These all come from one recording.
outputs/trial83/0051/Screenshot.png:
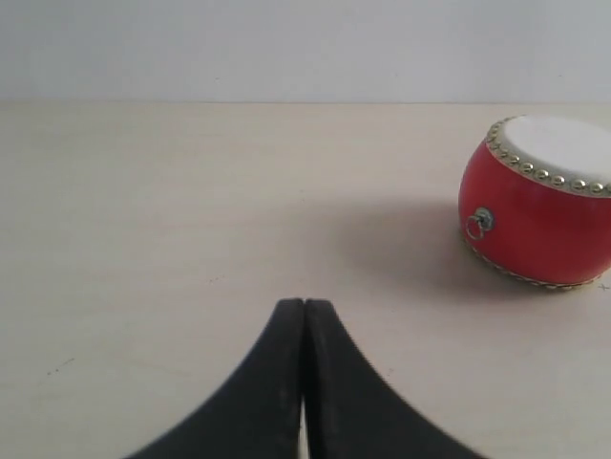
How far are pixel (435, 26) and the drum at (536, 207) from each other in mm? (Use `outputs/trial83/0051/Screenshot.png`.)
379
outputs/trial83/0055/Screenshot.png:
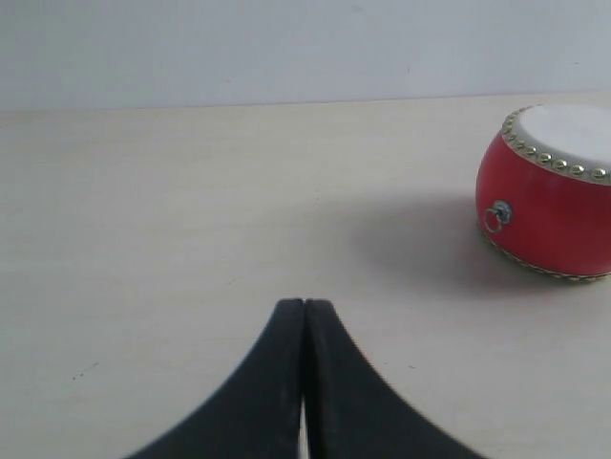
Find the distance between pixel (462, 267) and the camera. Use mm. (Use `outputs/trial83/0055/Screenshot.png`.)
379
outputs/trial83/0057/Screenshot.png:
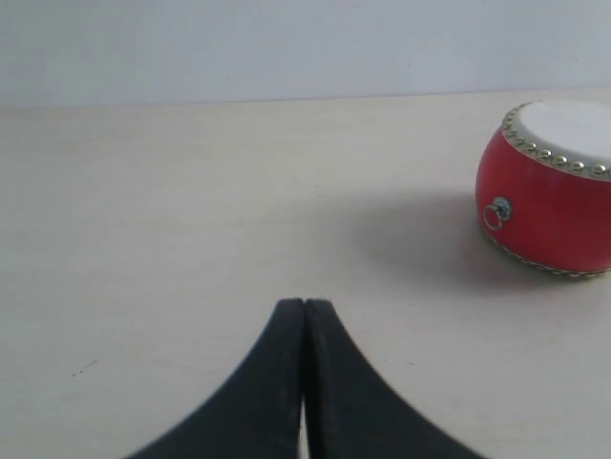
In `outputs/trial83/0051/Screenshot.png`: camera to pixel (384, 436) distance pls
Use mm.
64
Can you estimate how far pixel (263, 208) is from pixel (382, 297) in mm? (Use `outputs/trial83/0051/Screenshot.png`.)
148
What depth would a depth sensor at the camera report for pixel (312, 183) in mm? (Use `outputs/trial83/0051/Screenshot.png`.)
488
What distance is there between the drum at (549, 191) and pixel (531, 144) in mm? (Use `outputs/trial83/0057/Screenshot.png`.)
36
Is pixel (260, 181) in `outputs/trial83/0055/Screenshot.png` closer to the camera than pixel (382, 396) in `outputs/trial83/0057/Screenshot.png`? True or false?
False
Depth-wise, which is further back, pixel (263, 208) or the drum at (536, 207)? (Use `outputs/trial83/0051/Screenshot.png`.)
pixel (263, 208)
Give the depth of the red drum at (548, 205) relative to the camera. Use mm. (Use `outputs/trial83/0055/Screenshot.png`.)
325
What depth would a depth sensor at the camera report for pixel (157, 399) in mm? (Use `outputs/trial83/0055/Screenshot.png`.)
284
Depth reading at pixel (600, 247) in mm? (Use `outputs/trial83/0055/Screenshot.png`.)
312
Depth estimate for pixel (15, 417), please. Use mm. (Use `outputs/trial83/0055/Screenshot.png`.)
275
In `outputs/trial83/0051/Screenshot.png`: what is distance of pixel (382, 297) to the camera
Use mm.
356
